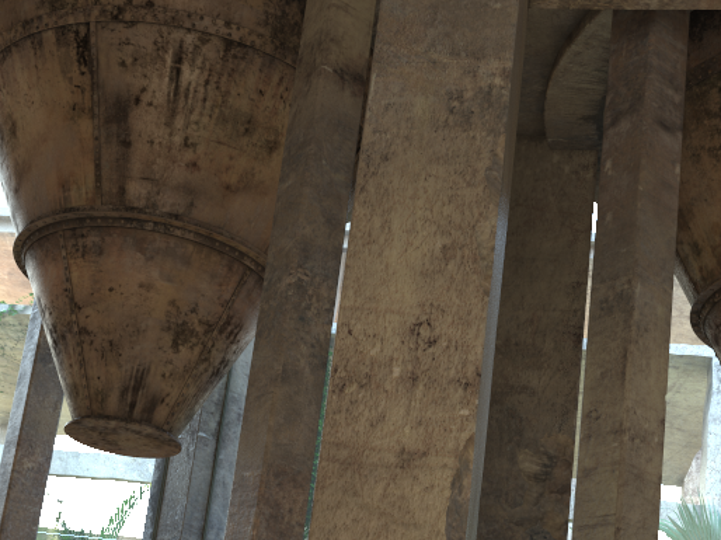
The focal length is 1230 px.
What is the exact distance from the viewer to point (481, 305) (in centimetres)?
525

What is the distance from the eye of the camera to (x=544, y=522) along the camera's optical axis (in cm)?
837

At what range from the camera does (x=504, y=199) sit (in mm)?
6009

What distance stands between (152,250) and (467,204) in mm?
3206

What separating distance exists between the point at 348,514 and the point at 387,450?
0.31m

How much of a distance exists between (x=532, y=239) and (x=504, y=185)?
3459mm

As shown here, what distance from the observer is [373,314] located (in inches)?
208

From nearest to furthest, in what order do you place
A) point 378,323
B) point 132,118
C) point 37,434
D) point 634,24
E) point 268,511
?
1. point 378,323
2. point 268,511
3. point 634,24
4. point 132,118
5. point 37,434

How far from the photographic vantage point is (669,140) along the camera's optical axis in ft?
23.8

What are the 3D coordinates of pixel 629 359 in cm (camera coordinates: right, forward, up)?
(140, 658, -48)

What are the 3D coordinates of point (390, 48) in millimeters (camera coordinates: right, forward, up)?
(128, 5858, 983)

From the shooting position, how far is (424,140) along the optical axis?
18.5 ft

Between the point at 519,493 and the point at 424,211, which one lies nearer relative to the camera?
the point at 424,211

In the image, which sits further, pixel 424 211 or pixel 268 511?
pixel 268 511

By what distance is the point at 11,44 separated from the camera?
843 cm

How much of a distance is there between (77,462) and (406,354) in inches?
1591

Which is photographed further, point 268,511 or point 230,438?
point 230,438

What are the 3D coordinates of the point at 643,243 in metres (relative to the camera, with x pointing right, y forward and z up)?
(1.51, 6.88, 0.13)

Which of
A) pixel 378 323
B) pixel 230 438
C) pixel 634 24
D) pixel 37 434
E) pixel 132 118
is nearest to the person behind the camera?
pixel 378 323

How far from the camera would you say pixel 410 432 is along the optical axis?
5.03m

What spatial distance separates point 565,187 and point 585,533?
3.68 metres

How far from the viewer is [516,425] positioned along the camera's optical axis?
28.4 feet

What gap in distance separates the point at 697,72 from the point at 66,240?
4.12 metres
